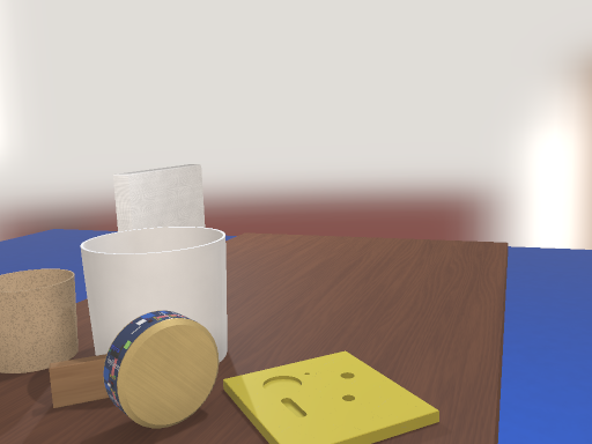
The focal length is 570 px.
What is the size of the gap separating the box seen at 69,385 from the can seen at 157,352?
4.7 cm
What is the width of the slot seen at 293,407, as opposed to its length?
0.9 cm
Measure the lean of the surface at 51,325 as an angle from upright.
3 degrees
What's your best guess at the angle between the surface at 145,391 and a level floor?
90 degrees
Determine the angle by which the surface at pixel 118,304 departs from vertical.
2 degrees
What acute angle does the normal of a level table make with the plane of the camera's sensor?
9 degrees
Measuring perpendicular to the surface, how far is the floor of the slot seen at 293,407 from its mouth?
0.4 cm
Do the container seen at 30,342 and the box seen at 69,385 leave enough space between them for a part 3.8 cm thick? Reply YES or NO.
YES
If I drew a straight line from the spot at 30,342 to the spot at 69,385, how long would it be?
9.7 cm
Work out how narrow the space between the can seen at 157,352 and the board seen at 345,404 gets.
2.1 cm
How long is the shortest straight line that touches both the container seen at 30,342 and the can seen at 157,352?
15.2 cm
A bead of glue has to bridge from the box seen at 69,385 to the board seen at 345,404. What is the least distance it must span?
8.9 cm
